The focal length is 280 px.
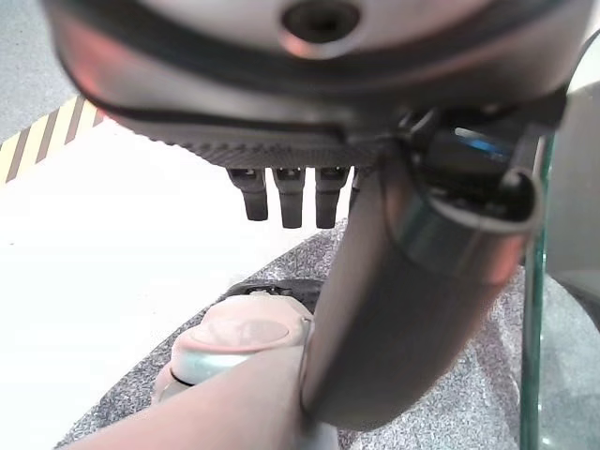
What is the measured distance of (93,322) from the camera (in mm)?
465

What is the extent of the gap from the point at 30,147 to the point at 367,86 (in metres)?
0.713

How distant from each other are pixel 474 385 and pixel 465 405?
0.037 meters

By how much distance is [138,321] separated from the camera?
0.474 m

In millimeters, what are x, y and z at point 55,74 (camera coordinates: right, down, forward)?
(-499, -314, 535)

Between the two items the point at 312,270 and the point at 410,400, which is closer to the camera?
the point at 410,400

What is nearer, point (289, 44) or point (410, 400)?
point (289, 44)

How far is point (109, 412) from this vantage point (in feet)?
1.450

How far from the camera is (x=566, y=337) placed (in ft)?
1.759

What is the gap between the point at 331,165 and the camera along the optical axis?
73mm

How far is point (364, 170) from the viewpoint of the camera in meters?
0.070

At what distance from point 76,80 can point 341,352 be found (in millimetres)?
76

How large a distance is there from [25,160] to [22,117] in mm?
91

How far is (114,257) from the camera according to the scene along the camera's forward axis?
0.488m

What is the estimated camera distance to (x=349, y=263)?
61 mm

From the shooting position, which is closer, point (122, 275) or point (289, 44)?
point (289, 44)

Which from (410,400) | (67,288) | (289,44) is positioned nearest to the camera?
(289,44)

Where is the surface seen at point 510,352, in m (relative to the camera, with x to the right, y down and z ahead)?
(0.359, 0.210, 0.527)

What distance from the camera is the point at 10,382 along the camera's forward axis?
0.432m

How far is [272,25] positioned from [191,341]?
160 mm

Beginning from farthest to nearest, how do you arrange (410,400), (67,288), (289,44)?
(67,288) → (410,400) → (289,44)

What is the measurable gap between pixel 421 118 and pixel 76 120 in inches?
27.33

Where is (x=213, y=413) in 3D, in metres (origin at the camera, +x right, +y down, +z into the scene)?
(-0.032, 0.055, 0.090)
